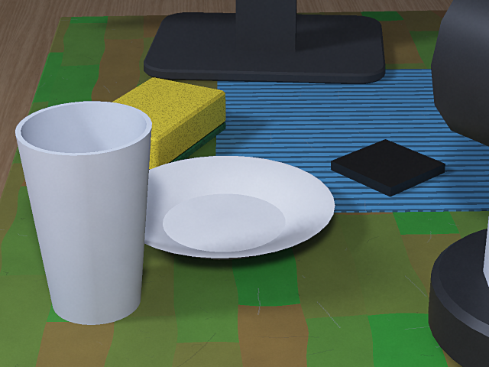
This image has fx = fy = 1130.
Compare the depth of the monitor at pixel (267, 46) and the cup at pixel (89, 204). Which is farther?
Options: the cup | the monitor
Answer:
the monitor
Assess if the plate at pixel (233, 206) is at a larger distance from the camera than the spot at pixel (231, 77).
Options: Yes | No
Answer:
No
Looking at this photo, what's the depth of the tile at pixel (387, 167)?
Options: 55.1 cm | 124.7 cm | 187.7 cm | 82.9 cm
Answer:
82.9 cm
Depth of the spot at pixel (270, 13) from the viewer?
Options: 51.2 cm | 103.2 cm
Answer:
103.2 cm
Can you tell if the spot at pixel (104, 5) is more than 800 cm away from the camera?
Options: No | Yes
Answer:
No
